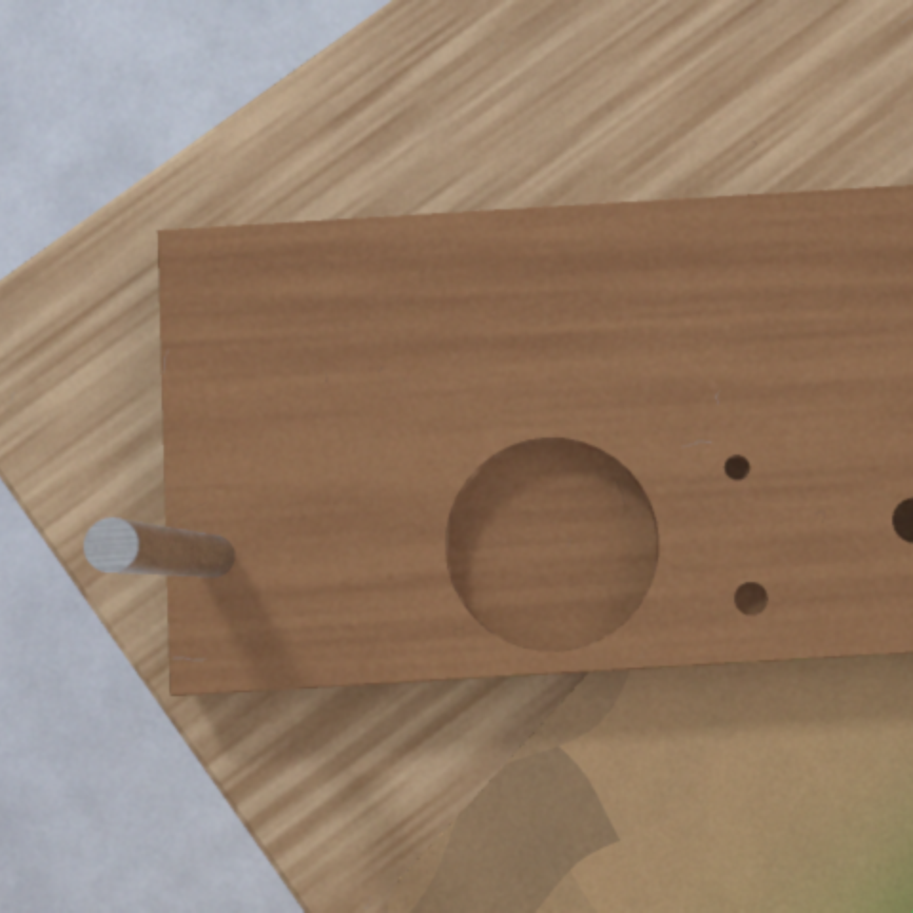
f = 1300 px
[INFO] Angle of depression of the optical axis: 82 deg
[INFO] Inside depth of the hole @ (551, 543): 1 centimetre
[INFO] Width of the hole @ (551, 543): 5 centimetres
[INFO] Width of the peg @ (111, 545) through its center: 1 centimetre
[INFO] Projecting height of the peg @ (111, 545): 7 centimetres
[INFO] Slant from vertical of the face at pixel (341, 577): 90 deg
